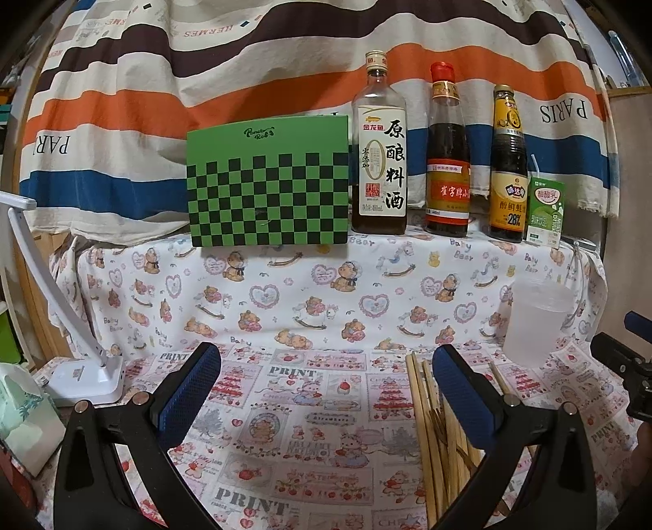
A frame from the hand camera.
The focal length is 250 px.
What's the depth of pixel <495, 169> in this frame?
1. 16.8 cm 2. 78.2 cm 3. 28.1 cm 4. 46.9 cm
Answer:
3. 28.1 cm
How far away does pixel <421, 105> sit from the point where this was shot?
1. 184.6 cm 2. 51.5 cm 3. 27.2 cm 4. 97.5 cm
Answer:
3. 27.2 cm
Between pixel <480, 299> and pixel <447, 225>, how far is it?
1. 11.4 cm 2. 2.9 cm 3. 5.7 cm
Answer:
1. 11.4 cm
